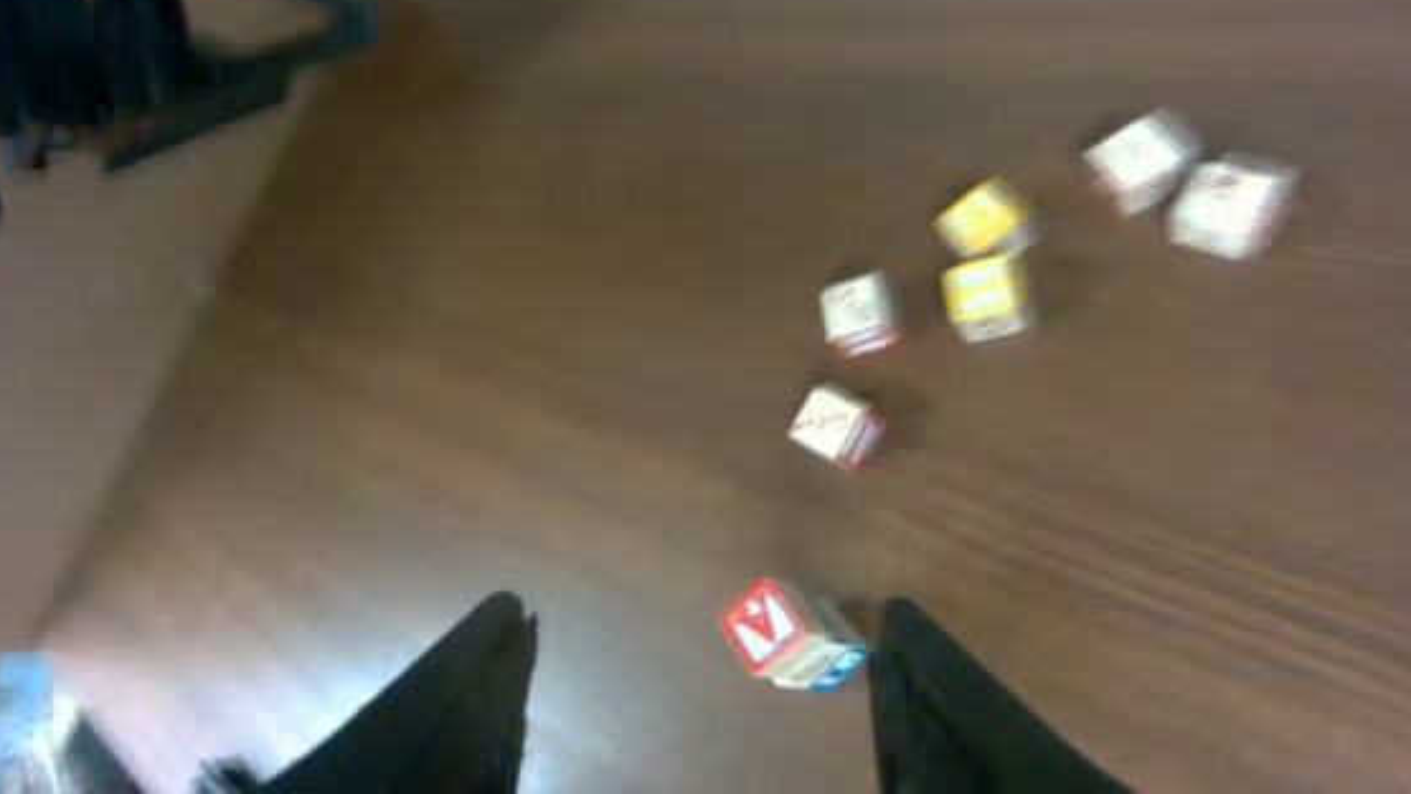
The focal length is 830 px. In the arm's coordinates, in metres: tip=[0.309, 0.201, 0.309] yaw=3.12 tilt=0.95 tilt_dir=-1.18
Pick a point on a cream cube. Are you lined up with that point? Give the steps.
Cream cube: at (1145, 156)
Going straight down, the gripper lands at: (1061, 681)
Offset right in the picture ≈ 0.076 m
Offset up in the picture ≈ 0.226 m
Picture right, in the arm's axes = (cos(yaw), sin(yaw)) = (cos(3.12), sin(3.12)) = (-1.000, 0.022)
Picture up, in the arm's axes = (-sin(yaw), cos(yaw)) = (-0.022, -1.000)
Move = offset right × picture right + offset up × picture up = 0.076 × (-1.000, 0.022) + 0.226 × (-0.022, -1.000) = (-0.081, -0.224) m
New position = tip + move = (0.309, 0.201) + (-0.081, -0.224) = (0.228, -0.023) m
Length of the move = √((-0.081)² + (-0.224)²) = 0.238 m
Lined up (within 0.02 m)? 0.238 ≥ 0.02, so no
